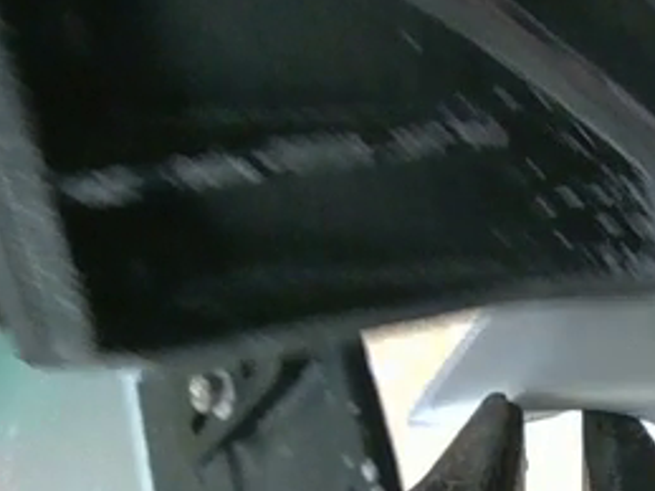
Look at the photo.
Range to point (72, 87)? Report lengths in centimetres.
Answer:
The camera is 12.4 centimetres from point (72, 87).
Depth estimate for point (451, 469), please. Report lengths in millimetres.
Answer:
That's 113 millimetres.
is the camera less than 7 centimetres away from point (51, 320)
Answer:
No.
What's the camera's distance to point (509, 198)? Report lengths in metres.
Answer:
The depth is 0.129 metres.
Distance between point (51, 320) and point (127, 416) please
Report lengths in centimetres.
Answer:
Around 26.9 centimetres.
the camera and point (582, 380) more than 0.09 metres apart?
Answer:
Yes.
